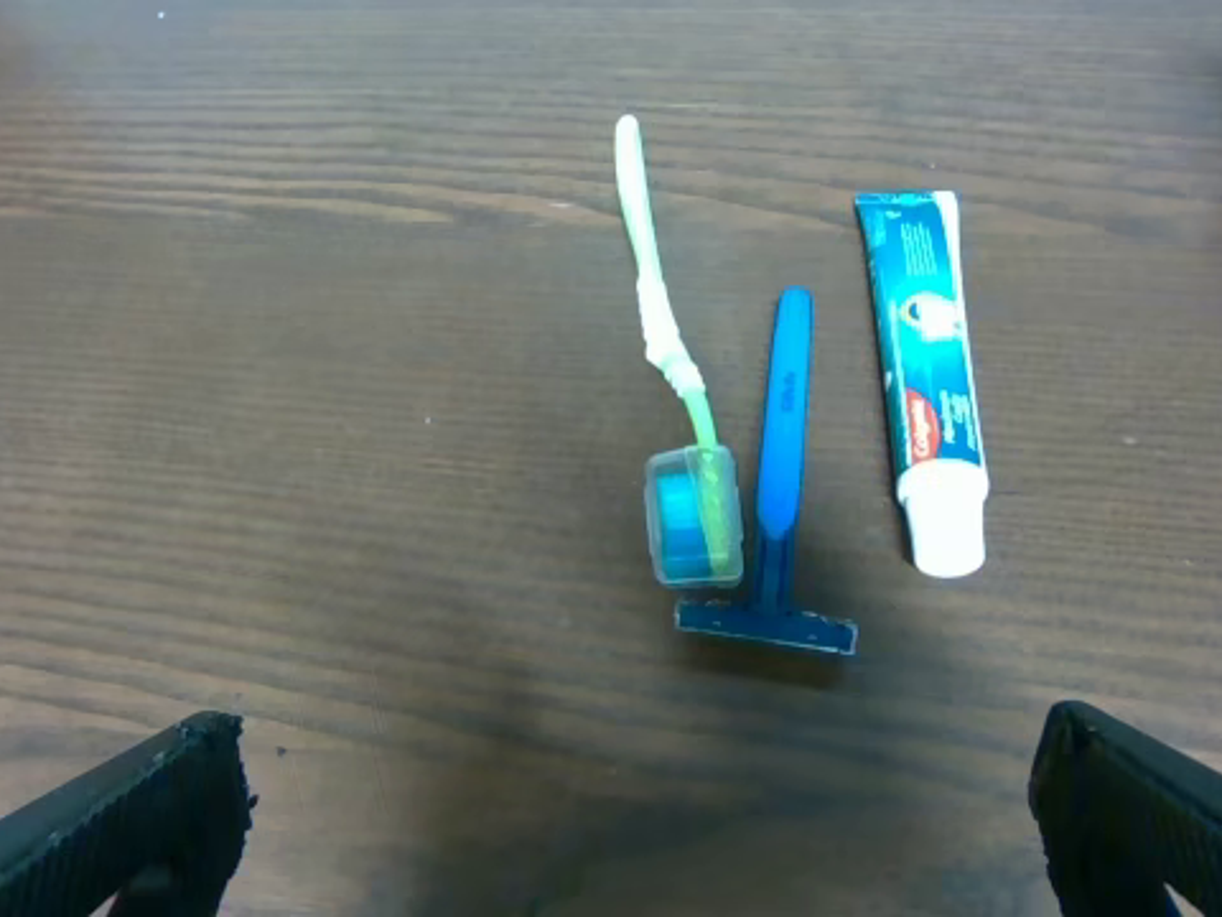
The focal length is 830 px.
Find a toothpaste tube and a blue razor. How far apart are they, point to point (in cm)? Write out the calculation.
Toothpaste tube: pixel (907, 217), depth ~ 25.6 cm
Blue razor: pixel (759, 620), depth ~ 19.5 cm
Offset in the image plane ~ 12.6 cm
Depth offset = 25.6 - 19.5 = 6.1 cm
Distance = sqrt(offset in the image plane**2 + depth offset**2) = sqrt(12.6**2 + 6.1**2) = 14.0 cm
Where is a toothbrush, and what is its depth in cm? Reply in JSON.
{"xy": [663, 345], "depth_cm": 25.1}
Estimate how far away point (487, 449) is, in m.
0.237
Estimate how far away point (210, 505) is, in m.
0.232
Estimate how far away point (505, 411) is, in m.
0.244
